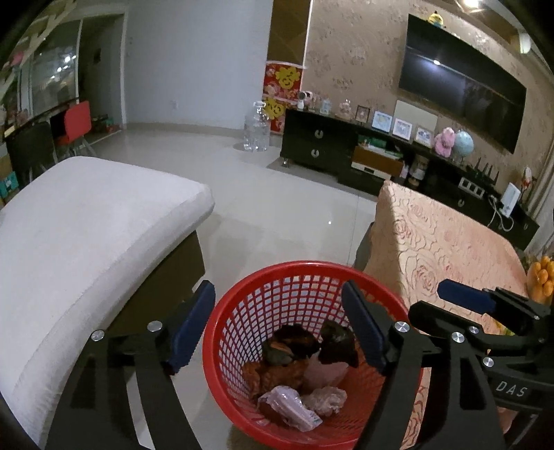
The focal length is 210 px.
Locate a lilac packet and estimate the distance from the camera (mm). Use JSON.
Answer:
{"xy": [294, 409], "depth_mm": 178}

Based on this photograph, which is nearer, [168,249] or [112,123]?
[168,249]

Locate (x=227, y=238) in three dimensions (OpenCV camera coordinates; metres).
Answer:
(-0.218, 0.035, 0.929)

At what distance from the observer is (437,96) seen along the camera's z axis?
1.008 metres

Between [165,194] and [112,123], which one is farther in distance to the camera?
[112,123]

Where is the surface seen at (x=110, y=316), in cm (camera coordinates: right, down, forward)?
(-25.8, 13.3, 23.8)

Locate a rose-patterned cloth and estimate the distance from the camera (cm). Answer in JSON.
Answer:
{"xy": [443, 242], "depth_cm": 41.2}

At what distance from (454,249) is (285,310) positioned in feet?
1.482

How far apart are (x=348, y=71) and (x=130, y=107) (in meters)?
2.954

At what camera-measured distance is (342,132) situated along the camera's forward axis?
48.71 inches

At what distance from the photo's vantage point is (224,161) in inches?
60.67

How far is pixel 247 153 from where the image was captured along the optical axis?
5.573ft

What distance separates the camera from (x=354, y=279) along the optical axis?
0.241 meters

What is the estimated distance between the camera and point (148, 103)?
2.106 m

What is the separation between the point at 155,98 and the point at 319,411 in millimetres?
3101

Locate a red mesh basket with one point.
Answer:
(304, 273)

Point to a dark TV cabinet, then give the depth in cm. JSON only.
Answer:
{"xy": [319, 142], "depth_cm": 132.7}

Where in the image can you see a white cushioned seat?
(87, 235)

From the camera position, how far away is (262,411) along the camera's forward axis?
19.6cm

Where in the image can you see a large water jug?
[257,128]

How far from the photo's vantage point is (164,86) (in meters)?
1.887

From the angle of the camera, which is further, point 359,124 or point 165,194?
point 359,124

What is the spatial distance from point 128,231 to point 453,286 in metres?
0.431
